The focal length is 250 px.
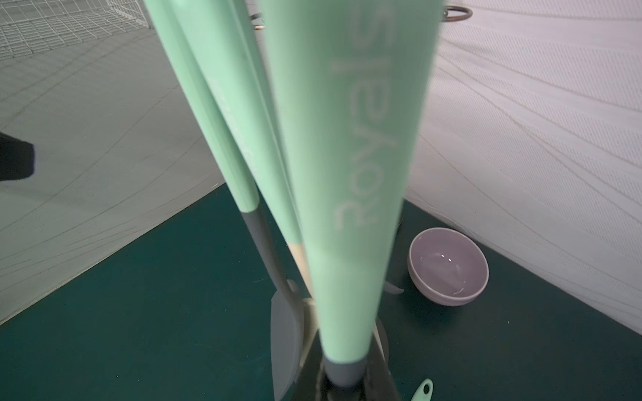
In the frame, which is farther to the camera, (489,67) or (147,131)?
(147,131)

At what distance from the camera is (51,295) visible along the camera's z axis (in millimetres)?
447

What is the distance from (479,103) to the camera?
0.362 m

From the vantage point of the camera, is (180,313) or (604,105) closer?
(604,105)

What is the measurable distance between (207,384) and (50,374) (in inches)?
8.54

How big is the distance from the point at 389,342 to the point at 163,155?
525 mm

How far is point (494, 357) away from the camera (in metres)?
0.333

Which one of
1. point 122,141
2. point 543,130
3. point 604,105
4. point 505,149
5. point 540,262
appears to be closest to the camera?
point 604,105

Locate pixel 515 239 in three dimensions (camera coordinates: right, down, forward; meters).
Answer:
(0.354, 0.066, 0.423)

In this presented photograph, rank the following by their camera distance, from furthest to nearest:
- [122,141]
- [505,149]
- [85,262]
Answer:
[85,262] > [122,141] > [505,149]

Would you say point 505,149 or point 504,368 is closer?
point 504,368

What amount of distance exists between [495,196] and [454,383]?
28.7 centimetres

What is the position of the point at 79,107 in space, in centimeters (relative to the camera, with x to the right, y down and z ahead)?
(-37.0, -13.3, 41.3)

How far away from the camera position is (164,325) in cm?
39.9

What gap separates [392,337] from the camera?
1.182 ft

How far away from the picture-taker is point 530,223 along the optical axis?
39.3cm

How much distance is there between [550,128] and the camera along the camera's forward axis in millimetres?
313

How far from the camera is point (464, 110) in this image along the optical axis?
1.253 feet

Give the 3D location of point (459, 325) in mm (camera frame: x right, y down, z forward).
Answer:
(214, 179, 364)

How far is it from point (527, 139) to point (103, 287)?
0.711 metres

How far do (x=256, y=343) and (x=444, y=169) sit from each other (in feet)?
1.404

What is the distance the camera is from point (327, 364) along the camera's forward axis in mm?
69

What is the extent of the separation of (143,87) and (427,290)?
1.843 feet
